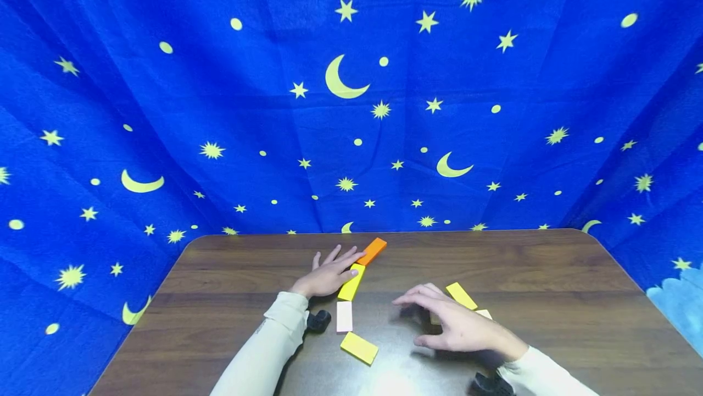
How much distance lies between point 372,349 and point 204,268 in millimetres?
431

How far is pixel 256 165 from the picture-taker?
0.53m

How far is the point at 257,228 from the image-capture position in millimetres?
666

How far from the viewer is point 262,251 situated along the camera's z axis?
641mm

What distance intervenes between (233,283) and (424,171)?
0.49m

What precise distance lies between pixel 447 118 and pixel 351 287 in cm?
40.3

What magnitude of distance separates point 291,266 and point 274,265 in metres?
0.04

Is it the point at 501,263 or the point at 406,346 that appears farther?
the point at 501,263

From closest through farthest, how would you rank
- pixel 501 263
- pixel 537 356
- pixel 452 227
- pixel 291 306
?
pixel 537 356
pixel 291 306
pixel 501 263
pixel 452 227

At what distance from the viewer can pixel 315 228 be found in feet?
2.19

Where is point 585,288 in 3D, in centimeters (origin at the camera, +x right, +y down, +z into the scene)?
(46.5, 20.2, 52.2)

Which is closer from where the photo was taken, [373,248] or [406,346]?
[406,346]

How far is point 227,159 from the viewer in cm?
50.7

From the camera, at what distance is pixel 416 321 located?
493 mm

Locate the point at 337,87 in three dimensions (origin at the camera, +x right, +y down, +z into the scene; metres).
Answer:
(-0.026, -0.196, 0.415)

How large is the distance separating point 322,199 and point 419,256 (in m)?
0.27

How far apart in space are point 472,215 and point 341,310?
377 millimetres

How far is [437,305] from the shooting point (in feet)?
1.32

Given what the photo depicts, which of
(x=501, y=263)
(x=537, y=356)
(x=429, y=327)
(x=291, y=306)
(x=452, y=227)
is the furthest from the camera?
(x=452, y=227)

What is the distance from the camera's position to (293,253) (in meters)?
0.62

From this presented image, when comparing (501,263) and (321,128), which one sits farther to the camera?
(501,263)

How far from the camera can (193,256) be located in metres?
0.64

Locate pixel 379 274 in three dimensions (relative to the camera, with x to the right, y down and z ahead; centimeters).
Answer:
(5.8, 18.8, 57.3)
